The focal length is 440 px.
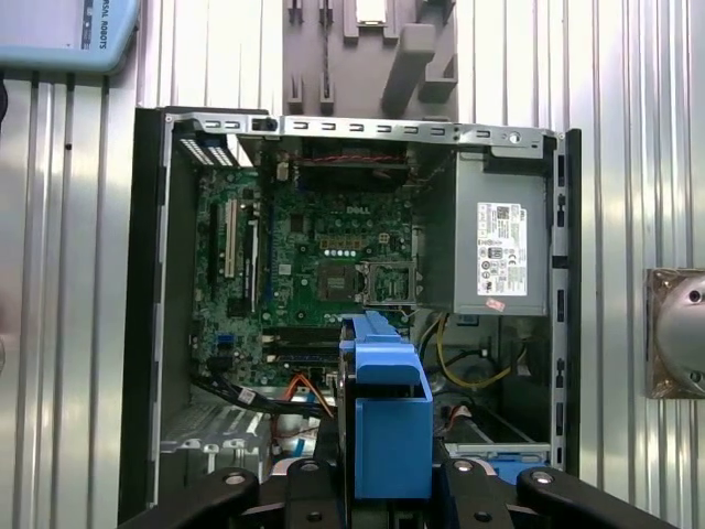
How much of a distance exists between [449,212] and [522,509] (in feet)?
0.99

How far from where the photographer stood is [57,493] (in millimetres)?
488

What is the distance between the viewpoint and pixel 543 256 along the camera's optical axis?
0.37 meters

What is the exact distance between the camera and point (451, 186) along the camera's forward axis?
38.2 centimetres

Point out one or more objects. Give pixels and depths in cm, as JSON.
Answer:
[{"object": "grey power supply box", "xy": [501, 248], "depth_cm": 36.5}, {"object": "green main board", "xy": [321, 259], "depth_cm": 49.6}]

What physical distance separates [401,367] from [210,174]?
0.43m

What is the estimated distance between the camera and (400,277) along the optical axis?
1.638 feet

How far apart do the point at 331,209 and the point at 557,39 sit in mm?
365

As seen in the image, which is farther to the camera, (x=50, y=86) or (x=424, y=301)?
(x=50, y=86)

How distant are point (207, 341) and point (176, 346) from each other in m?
0.07

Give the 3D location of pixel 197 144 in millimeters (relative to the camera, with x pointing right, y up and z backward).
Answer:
(-143, 117, -409)

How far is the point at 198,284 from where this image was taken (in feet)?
1.60

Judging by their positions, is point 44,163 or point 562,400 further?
point 44,163

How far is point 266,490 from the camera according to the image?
0.361ft

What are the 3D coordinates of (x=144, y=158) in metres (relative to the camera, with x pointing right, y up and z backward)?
(-0.158, 0.086, -0.335)

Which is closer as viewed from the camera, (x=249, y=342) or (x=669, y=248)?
(x=249, y=342)

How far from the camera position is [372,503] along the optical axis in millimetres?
116

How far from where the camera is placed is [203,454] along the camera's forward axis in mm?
349
